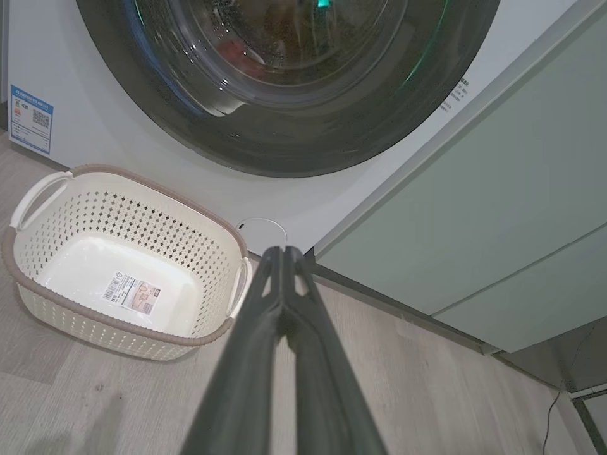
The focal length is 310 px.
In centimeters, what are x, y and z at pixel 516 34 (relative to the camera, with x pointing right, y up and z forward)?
(26.3, 23.8, 37.5)

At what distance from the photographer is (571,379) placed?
1218mm

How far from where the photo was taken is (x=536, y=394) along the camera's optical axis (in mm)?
1181

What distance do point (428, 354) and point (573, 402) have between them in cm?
87.4

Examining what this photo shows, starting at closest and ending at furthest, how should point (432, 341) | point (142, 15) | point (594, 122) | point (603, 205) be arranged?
1. point (142, 15)
2. point (594, 122)
3. point (603, 205)
4. point (432, 341)

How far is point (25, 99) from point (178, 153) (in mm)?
253

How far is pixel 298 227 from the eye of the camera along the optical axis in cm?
64.3

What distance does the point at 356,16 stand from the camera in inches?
15.14

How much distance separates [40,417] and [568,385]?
1.69 meters

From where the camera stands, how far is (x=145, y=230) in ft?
1.81

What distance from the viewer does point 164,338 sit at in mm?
379

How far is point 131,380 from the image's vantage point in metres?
0.45

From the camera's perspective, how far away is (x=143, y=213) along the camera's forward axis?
0.53 metres

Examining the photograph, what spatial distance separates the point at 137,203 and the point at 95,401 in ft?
0.98

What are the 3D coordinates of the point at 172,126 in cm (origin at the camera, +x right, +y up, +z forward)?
(-19.4, 15.0, 44.9)

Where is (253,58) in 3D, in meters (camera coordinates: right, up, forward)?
(-0.073, 0.244, 0.437)

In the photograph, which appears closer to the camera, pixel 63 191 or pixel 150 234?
pixel 63 191

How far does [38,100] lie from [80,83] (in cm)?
9.3

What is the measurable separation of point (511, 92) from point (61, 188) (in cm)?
64.9

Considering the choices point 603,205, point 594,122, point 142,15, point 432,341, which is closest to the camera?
point 142,15

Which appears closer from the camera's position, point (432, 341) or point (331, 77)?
point (331, 77)

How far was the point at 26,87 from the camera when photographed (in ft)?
1.46

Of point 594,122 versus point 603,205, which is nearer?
point 594,122
